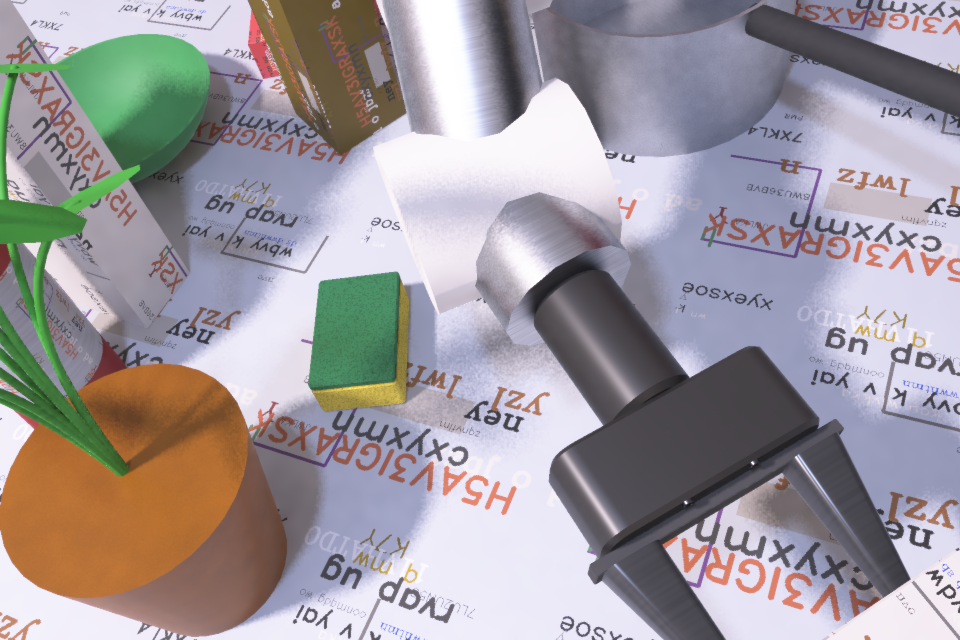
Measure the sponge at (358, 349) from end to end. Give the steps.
Real size ≈ 9.3 cm
Edges: (356, 407), (361, 276)
Apparent size = √((361 - 356)² + (407 - 276)²) = 131 px
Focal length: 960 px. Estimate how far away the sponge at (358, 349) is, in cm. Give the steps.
Depth = focal length × real size / apparent size = 960 × 9.3 / 131 = 68.2 cm
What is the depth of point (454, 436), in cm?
62.5
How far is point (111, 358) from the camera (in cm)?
67.8
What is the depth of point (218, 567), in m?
0.50
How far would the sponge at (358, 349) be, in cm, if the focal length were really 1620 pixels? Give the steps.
Depth = focal length × real size / apparent size = 1620 × 9.3 / 131 = 115.0 cm
